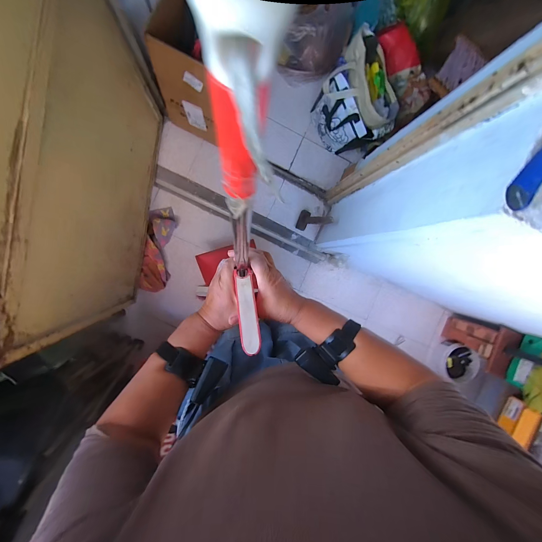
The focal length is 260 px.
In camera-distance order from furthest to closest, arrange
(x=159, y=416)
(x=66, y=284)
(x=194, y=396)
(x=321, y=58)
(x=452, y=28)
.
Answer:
(x=452, y=28), (x=321, y=58), (x=66, y=284), (x=194, y=396), (x=159, y=416)

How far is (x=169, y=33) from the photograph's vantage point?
769 mm

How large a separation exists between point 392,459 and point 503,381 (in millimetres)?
1372

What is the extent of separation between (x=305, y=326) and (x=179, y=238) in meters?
0.982

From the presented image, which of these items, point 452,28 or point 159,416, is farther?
point 452,28

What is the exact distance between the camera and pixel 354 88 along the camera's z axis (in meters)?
0.976

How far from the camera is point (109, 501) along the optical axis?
0.231 metres

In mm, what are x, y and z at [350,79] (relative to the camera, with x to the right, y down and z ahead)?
(300, -721, 986)

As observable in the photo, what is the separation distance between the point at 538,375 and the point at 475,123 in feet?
3.732

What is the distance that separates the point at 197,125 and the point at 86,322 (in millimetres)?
815

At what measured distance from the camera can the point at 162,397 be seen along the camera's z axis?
363 millimetres

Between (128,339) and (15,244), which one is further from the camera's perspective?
(128,339)

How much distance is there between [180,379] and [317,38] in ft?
4.231

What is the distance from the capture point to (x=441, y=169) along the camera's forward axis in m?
0.554

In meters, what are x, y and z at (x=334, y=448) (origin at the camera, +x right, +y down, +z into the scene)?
(0.060, 0.165, 0.244)

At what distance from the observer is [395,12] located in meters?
1.042

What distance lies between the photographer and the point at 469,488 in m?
0.195

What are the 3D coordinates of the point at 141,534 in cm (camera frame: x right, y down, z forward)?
(-9.4, 19.2, 19.1)

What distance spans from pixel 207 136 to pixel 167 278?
65.2cm

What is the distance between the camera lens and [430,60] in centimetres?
137.5

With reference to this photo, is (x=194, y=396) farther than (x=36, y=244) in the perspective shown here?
No

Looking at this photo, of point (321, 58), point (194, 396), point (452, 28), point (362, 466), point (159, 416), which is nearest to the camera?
point (362, 466)

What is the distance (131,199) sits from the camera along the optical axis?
35.99 inches
